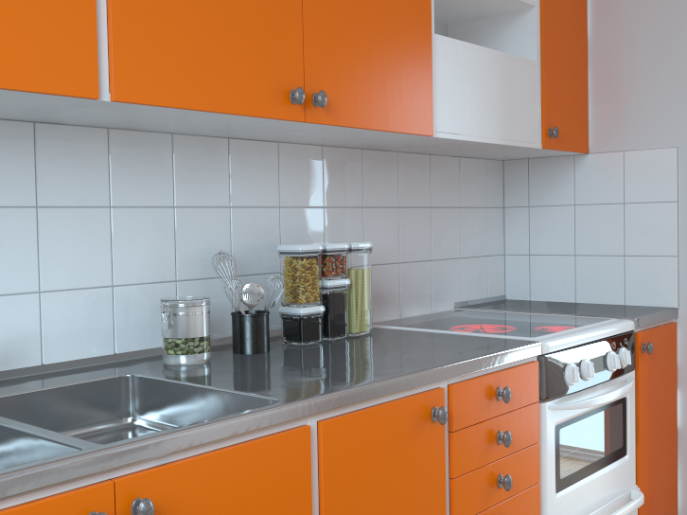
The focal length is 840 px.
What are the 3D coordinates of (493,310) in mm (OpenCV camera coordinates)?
(527, 185, 2962)

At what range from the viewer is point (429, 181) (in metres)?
2.94

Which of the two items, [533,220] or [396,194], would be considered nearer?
[396,194]

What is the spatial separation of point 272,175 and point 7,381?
0.94 meters

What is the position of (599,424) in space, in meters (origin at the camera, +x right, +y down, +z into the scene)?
(0.74, 0.48, 2.44)

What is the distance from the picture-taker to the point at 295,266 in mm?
2164

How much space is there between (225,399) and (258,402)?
9cm

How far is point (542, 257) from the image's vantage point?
3222mm

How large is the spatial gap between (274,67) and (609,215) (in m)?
1.64

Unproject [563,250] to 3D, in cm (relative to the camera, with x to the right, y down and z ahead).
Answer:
(83, -3, 317)

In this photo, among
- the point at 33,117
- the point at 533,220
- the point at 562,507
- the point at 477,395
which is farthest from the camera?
the point at 533,220

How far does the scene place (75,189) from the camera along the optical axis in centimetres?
189

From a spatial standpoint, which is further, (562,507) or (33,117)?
(562,507)

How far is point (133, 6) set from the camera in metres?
1.58

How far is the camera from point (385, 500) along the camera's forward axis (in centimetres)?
167

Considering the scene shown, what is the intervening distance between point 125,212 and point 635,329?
1617mm

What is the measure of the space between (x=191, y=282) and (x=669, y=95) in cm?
179

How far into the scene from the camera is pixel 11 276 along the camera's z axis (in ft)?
5.83

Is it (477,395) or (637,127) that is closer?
(477,395)

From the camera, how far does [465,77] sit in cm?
247

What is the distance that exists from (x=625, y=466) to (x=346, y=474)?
52.5 inches

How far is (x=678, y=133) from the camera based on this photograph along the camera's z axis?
2878mm

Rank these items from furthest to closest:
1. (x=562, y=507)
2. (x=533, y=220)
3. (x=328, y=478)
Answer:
(x=533, y=220)
(x=562, y=507)
(x=328, y=478)
